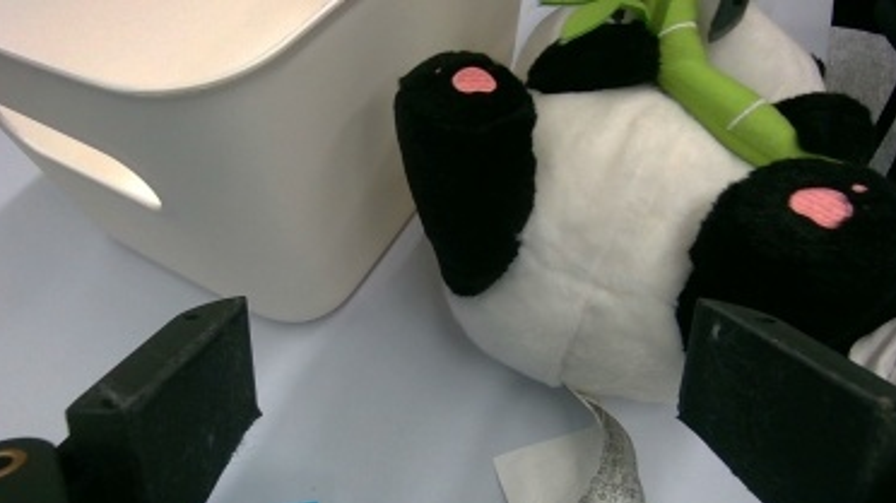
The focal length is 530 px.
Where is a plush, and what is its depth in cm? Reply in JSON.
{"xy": [629, 191], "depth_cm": 16.5}
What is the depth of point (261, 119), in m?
0.149
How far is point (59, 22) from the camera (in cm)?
21.2
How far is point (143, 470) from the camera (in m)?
0.065
